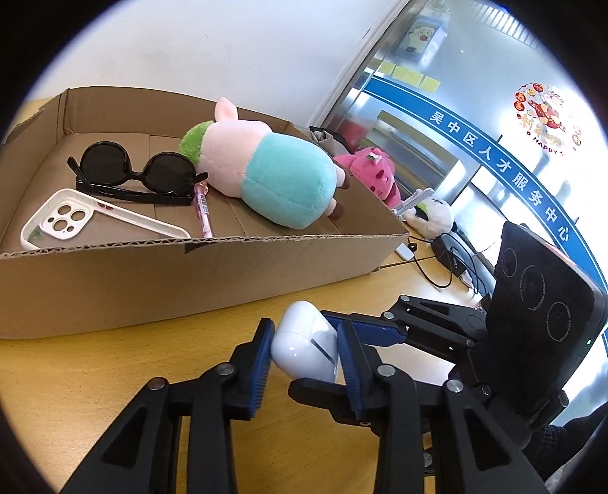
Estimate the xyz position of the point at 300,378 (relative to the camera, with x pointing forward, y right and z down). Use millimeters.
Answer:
(100, -2, 54)

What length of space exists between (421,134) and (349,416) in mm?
963

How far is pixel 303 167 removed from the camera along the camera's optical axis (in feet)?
0.697

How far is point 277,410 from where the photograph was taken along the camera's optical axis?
0.426 feet

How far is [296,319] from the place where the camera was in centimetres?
11.2

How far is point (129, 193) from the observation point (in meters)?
0.167

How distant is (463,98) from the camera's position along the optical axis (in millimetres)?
559

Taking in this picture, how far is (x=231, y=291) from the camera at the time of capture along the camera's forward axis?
0.143 m

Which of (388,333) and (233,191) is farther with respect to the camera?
(233,191)

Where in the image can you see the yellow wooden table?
(113, 380)

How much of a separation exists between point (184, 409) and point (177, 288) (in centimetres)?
6.2

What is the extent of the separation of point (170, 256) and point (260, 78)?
915mm

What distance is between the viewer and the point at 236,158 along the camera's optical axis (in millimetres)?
212

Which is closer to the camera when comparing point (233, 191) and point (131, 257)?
point (131, 257)

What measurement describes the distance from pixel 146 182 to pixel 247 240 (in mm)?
174

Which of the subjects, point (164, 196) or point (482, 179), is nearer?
point (164, 196)

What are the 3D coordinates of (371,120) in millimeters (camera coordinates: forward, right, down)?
(878, 295, -640)

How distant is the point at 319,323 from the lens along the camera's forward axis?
0.383 feet

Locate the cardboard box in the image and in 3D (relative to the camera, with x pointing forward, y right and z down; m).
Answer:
(190, 277), at (0.103, -0.056, 0.007)
